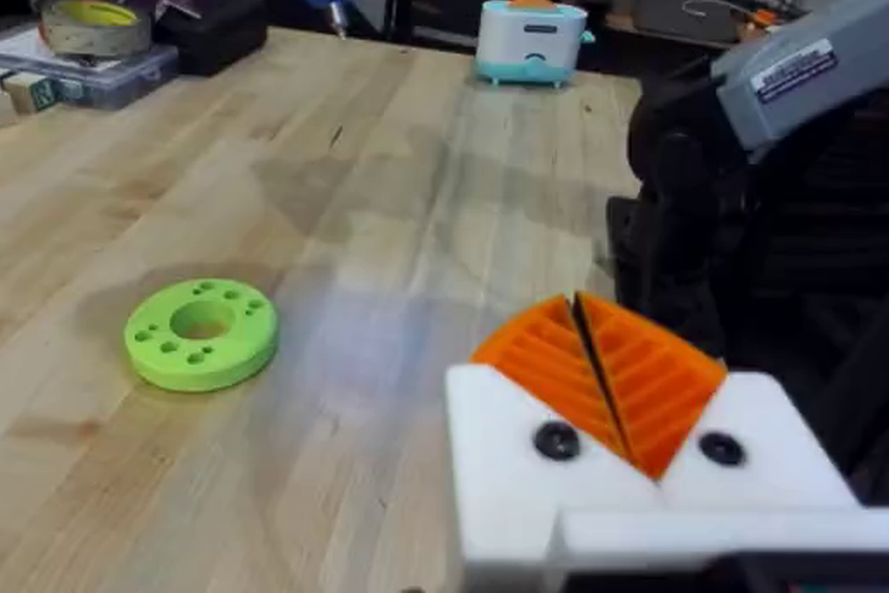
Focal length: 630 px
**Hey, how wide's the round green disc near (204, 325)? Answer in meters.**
I'd say 0.086m.

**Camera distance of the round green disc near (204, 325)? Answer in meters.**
It's 0.403m away.

